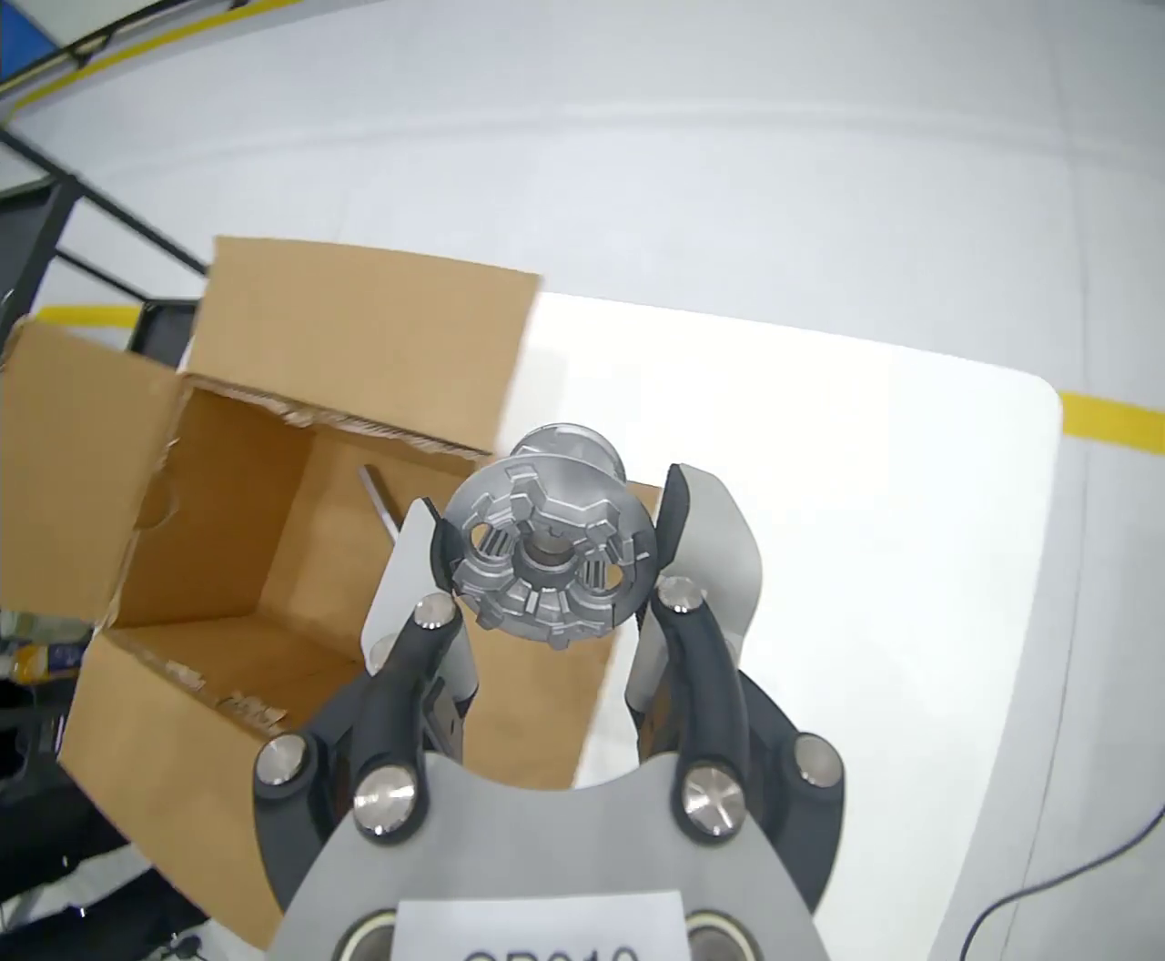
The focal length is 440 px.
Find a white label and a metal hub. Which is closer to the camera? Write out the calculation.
White label: at (548, 929), depth ~ 4.7 cm
Metal hub: at (551, 554), depth ~ 11.9 cm
Compare the depths: 4.7 < 11.9
Closer to the camera: white label
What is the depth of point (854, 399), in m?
0.393
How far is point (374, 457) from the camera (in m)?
0.480
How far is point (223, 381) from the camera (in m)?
0.345
